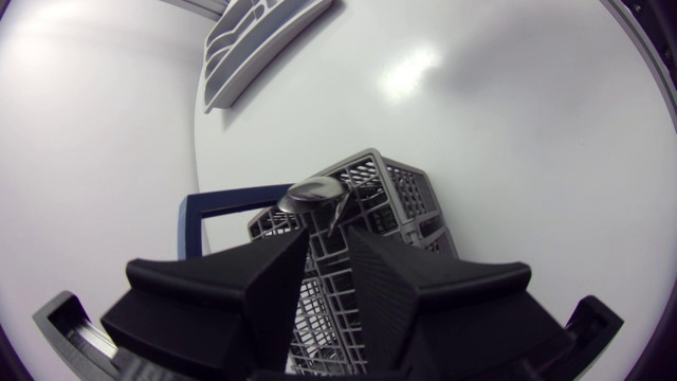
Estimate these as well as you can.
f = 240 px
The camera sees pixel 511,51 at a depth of 0.175 m.
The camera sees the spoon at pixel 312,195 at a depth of 0.134 m.
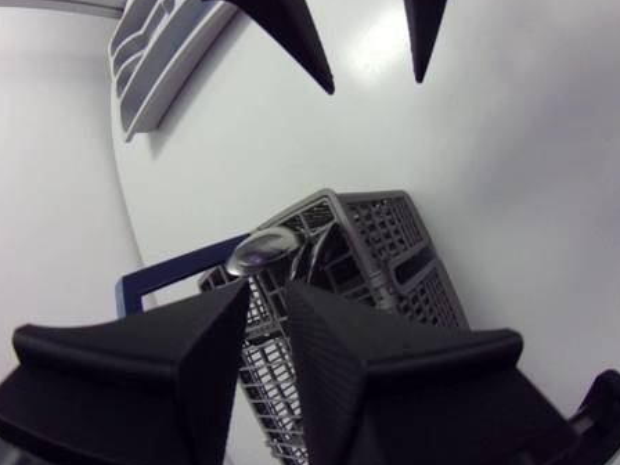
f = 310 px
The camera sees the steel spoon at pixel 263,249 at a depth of 0.155 m.
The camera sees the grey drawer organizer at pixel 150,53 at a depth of 0.385 m.
